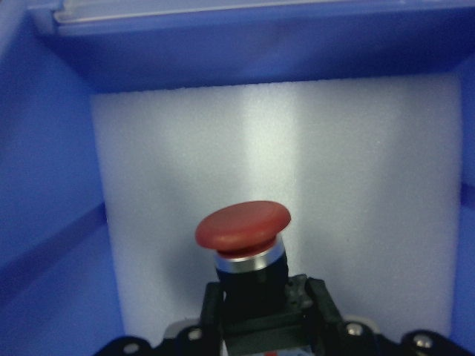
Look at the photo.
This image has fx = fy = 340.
How far across, left or right, is the red button from the jaws?
=> left by 10 mm
The blue bin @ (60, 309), left or right of the fingertips, and how much?
=> left by 85 mm
wrist view, how much up or down to line the jaws with the red button?
=> up by 40 mm
